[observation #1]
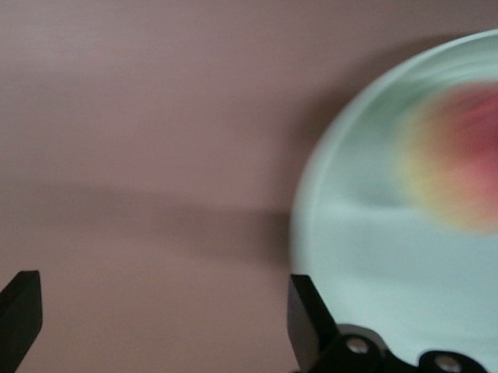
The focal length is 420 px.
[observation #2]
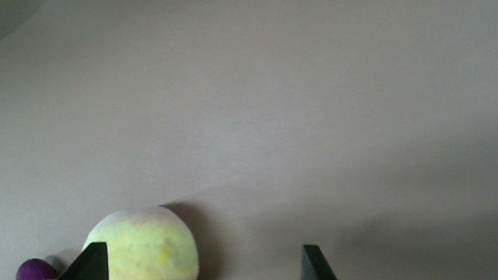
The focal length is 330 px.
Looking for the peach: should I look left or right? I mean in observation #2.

left

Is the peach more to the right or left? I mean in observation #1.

right

